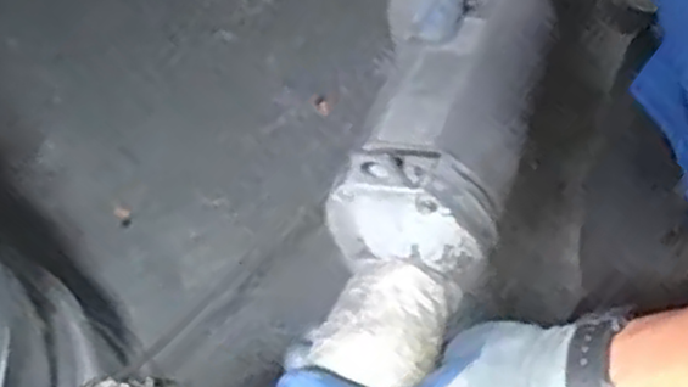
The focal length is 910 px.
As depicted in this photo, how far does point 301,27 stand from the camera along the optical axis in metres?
1.53

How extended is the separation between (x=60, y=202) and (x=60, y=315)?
0.27 meters

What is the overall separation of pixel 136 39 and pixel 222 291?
18.58 inches

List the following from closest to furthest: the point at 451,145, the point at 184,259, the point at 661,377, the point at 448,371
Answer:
1. the point at 661,377
2. the point at 448,371
3. the point at 451,145
4. the point at 184,259

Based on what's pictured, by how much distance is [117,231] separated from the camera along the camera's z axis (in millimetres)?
1412

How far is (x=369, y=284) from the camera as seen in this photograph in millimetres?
493

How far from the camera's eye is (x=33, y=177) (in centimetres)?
145.5

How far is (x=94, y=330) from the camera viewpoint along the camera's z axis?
1217 mm

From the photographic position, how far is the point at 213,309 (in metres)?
1.36

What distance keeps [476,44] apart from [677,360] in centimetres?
22.6

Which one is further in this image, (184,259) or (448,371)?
(184,259)

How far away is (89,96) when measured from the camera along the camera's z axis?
154.0 cm

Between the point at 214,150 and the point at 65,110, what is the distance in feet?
0.83

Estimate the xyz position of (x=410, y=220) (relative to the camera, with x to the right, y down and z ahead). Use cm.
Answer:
(3.6, 1.4, 48.1)

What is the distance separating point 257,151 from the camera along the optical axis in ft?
4.80

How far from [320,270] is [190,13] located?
50.4 cm

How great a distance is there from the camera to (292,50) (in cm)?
151.8

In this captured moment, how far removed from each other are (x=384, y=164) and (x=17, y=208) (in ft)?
3.48

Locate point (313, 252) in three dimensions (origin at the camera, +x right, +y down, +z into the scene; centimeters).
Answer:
(-4.2, 8.8, 139.6)

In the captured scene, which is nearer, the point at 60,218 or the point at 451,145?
the point at 451,145

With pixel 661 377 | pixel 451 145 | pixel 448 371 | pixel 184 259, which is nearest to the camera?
pixel 661 377

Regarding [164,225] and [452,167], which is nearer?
[452,167]

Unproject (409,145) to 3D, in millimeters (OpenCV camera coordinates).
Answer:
(36, -26, 494)
